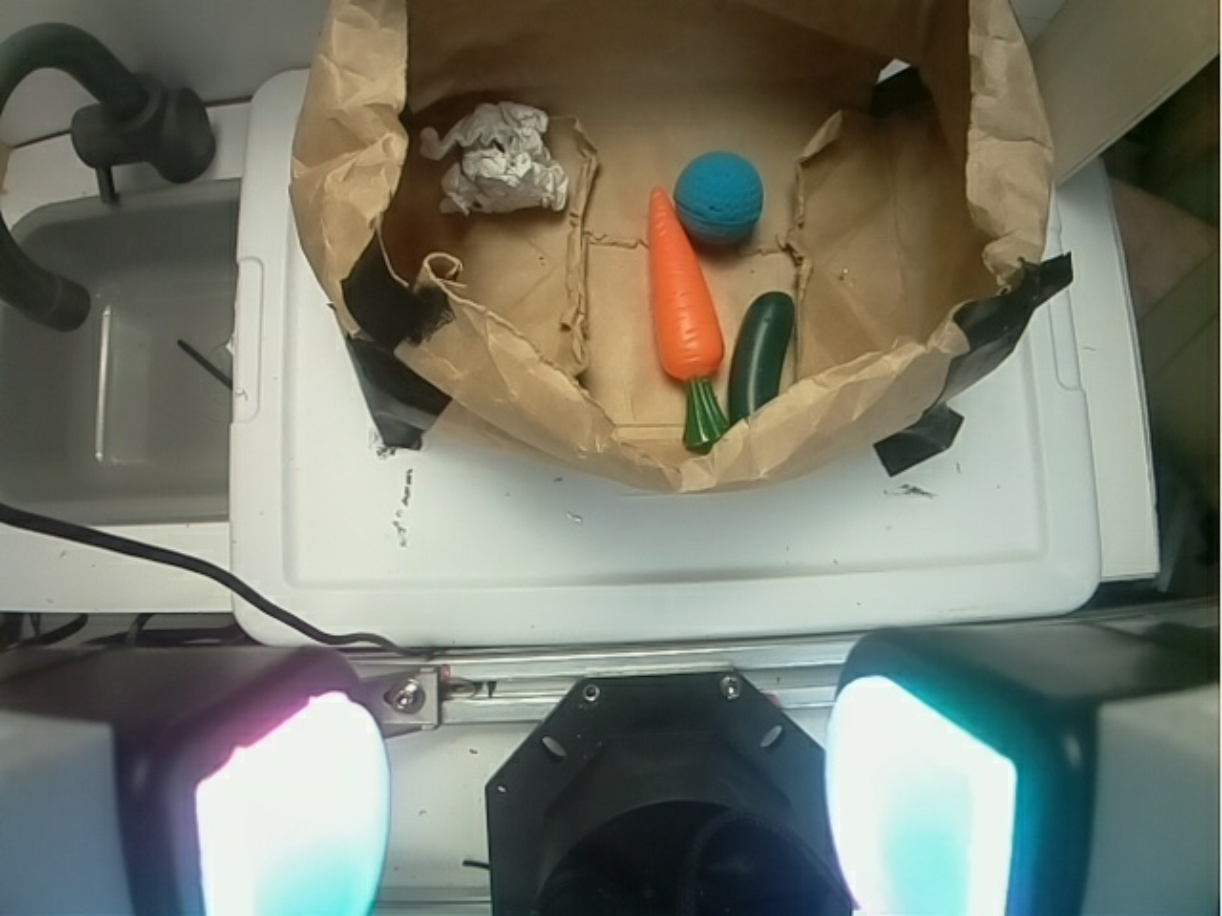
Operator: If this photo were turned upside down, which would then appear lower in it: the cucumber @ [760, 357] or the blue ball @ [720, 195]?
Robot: the blue ball
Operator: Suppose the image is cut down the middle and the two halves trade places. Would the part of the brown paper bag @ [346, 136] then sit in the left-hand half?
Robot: no
